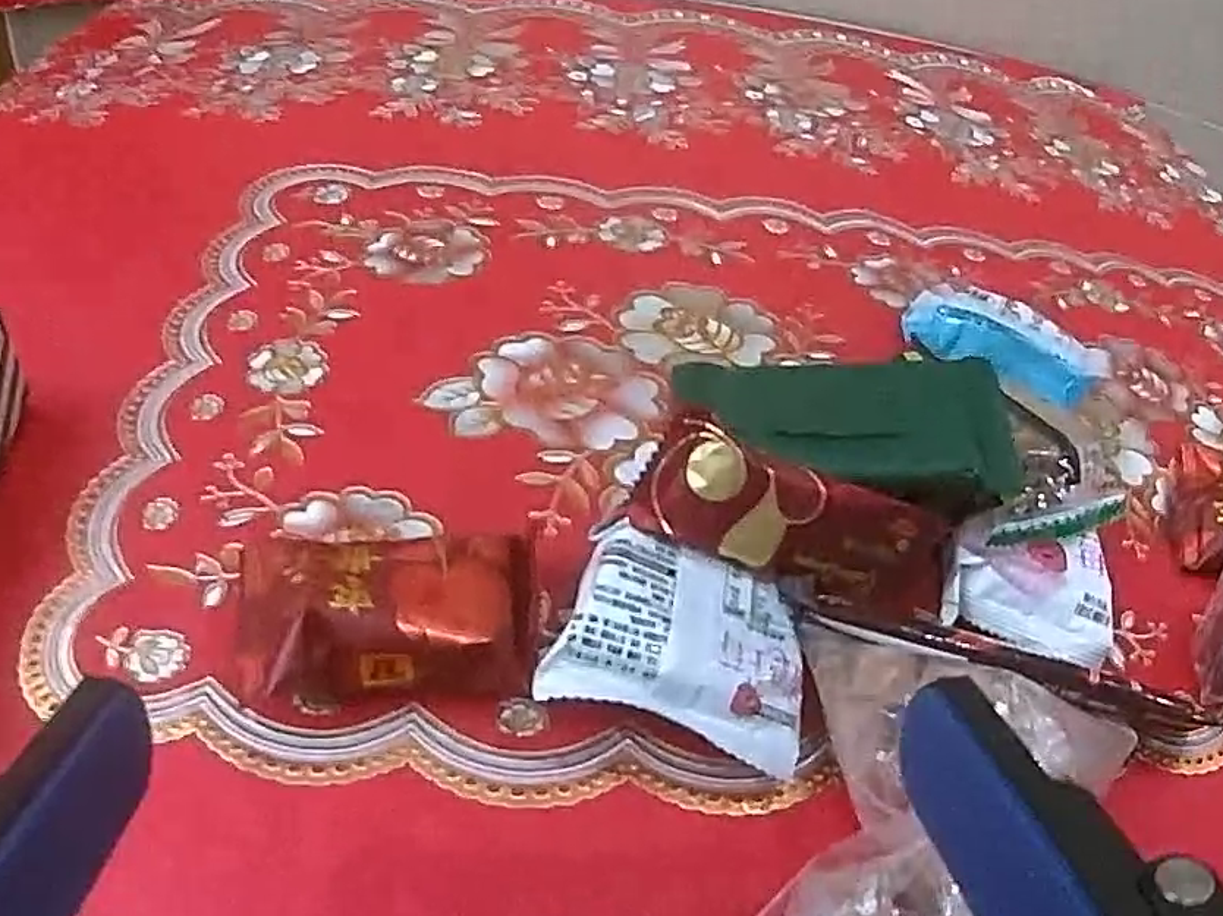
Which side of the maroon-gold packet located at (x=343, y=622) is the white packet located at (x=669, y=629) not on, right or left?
left
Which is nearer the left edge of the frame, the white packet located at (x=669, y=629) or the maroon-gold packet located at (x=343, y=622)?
the maroon-gold packet
